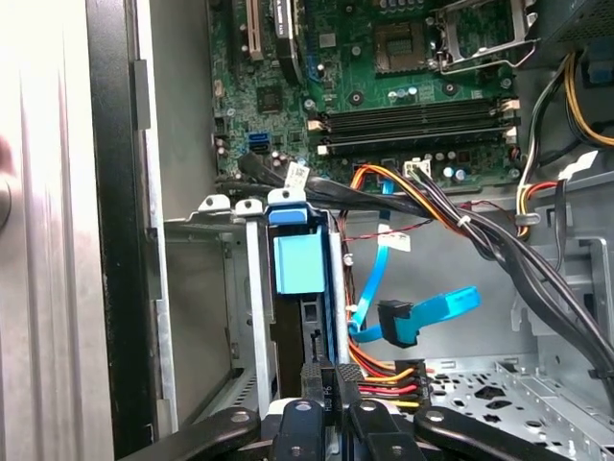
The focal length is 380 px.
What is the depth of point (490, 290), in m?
0.318
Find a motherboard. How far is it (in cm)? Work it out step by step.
Location: (329, 85)
Edge pixels: (214, 96), (515, 96)
Span in the image = 515 - 214 = 301 px
Real span ~ 24.4 cm
Depth = focal length * real span / span in the image = 380 * 24.4 / 301 = 30.8 cm
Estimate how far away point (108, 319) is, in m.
0.165
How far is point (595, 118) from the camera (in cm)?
30.1
